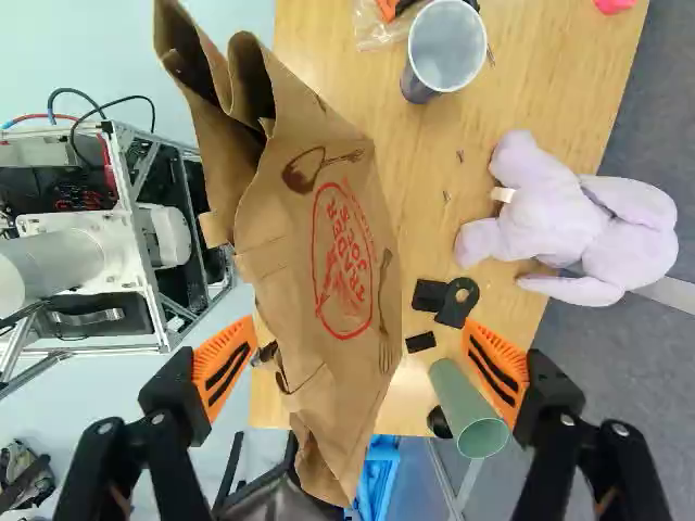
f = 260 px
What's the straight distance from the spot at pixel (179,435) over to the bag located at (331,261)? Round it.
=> 20 centimetres
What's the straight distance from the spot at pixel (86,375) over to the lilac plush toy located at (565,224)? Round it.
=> 198 centimetres
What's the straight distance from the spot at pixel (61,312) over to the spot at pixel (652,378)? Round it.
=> 124 centimetres
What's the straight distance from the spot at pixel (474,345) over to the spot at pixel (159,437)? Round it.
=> 16 centimetres
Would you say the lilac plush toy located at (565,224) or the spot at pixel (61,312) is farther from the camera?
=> The spot at pixel (61,312)
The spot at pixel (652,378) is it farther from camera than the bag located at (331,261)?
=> Yes
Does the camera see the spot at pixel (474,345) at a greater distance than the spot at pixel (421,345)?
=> No
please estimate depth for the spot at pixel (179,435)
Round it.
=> 10 centimetres
